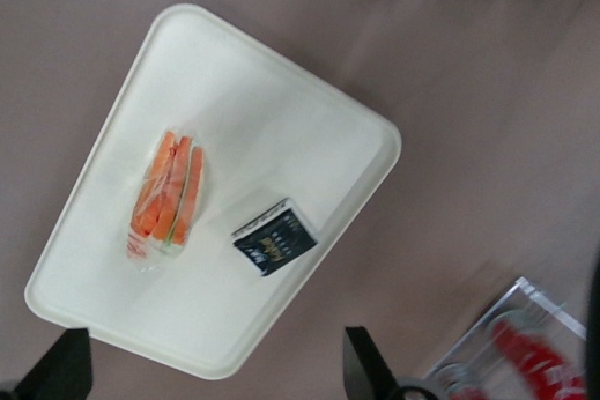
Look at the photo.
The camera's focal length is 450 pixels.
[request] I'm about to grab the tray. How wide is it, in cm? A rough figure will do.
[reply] 27
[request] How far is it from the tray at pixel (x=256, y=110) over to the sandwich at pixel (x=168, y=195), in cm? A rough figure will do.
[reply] 12
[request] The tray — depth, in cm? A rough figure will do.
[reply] 43
